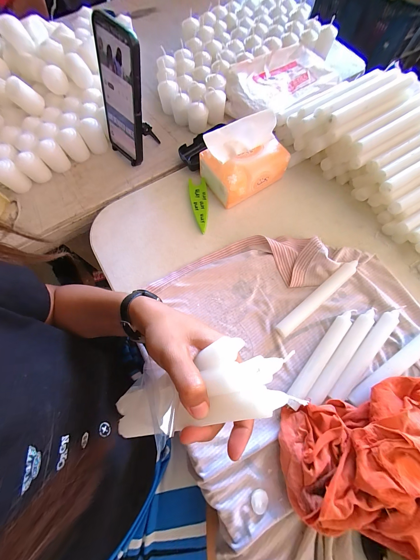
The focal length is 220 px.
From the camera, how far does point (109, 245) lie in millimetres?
363

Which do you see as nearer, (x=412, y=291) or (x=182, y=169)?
(x=412, y=291)

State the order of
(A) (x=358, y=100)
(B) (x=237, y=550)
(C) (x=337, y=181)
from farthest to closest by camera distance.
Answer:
(C) (x=337, y=181) → (A) (x=358, y=100) → (B) (x=237, y=550)

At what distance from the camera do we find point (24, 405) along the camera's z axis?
18.3 centimetres

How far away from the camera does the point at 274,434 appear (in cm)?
26.7

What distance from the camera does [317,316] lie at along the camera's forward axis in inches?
12.55

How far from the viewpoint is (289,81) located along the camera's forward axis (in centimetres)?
43.6

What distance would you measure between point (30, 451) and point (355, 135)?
1.721 ft

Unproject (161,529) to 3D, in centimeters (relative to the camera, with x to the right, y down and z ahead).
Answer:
(-7.8, 40.6, 35.3)

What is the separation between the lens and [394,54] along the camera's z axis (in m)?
0.98

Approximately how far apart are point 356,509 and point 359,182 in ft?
1.40

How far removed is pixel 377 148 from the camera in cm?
33.1

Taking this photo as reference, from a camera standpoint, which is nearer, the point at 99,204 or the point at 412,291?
the point at 412,291

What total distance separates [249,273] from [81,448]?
29.9 centimetres

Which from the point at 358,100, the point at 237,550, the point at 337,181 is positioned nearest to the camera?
the point at 237,550

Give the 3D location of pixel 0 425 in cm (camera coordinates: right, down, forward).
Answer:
(-15.6, 10.8, 16.2)

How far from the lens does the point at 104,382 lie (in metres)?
0.31

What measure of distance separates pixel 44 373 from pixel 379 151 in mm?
527

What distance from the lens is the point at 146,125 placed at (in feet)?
1.15

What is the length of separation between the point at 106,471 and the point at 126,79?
0.49 meters

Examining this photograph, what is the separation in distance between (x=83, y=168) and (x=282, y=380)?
49.7cm

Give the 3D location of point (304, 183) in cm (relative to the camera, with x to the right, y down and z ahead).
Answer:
(17.4, -17.9, 40.1)

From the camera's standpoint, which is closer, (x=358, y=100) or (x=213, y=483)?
(x=213, y=483)
